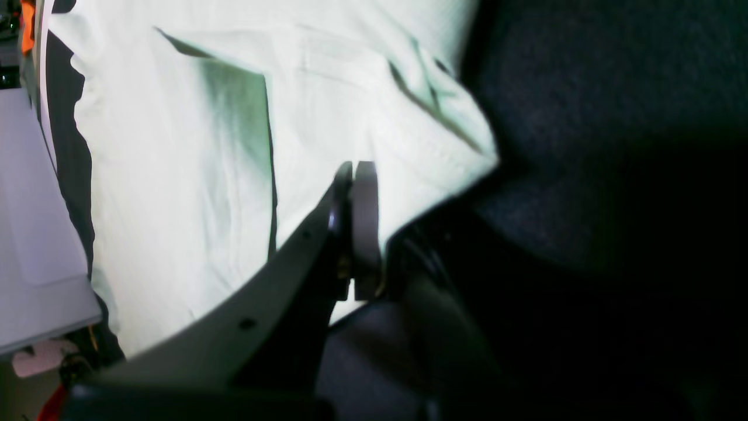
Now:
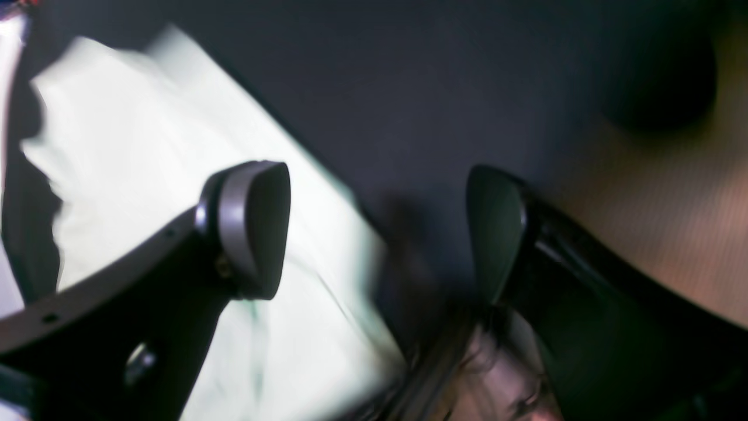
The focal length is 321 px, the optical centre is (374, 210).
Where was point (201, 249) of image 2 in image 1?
on the gripper
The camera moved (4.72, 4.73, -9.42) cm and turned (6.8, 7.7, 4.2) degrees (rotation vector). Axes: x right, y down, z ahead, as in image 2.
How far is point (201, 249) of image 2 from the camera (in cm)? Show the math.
In image 1: it moves with the camera, so can't triangulate
Depth ≈ 7.1 cm
